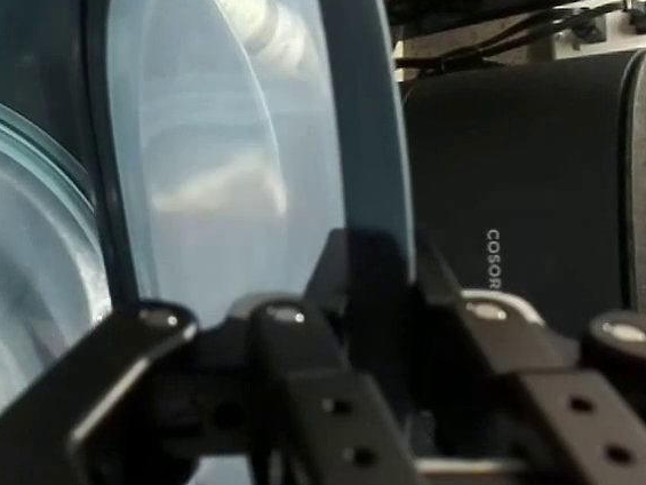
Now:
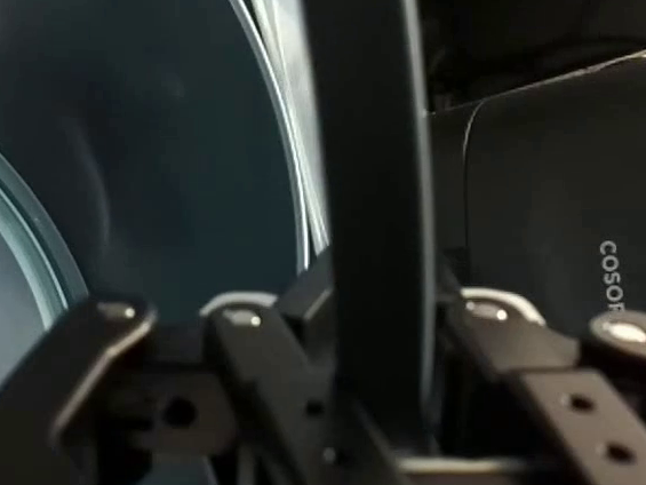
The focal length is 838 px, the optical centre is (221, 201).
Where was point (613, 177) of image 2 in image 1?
[503, 175]
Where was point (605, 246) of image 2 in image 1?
[491, 233]
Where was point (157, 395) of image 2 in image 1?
on the gripper
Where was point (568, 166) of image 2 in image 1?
[471, 160]
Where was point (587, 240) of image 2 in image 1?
[477, 229]
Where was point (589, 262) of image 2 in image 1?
[478, 246]
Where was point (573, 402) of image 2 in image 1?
on the gripper
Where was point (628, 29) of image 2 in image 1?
out of view
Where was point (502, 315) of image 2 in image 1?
on the gripper
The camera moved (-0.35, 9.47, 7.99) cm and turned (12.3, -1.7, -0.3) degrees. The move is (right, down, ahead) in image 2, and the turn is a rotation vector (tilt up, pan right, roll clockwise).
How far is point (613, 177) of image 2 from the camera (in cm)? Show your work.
Match in image 1: (503, 175)
Lens distortion: small
With the camera's turn undone = (503, 175) rotated by (-12.3, 1.7, 0.3) degrees = (536, 359)
Shift in y = 359 - 177 = 182 px
Pixels from centre = 359 - 201 = 158 px
Depth = (focal length * move down - pixels from centre * move ahead) / shift = (838 * 9.47 - 158 * 7.99) / 182 = (7935.86 - 1262.42) / 182 = 6673.44 / 182 = 36.7 cm
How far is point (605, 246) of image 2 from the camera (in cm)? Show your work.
Match in image 1: (491, 233)
Lens distortion: small
With the camera's turn undone = (491, 233) rotated by (-12.3, 1.7, 0.3) degrees = (527, 420)
Shift in y = 420 - 246 = 174 px
Pixels from centre = 420 - 201 = 219 px
Depth = (focal length * move down - pixels from centre * move ahead) / shift = (838 * 9.47 - 219 * 7.99) / 174 = (7935.86 - 1749.81) / 174 = 6186.05 / 174 = 35.6 cm
